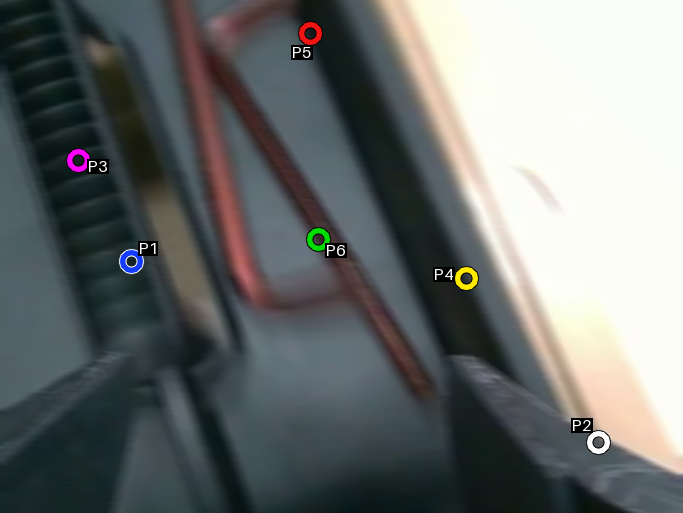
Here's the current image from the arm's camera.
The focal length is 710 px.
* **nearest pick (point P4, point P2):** point P2
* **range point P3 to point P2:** 16.4 centimetres
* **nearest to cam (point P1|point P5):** point P1
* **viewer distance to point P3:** 20.3 centimetres
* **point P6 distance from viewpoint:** 24.8 centimetres
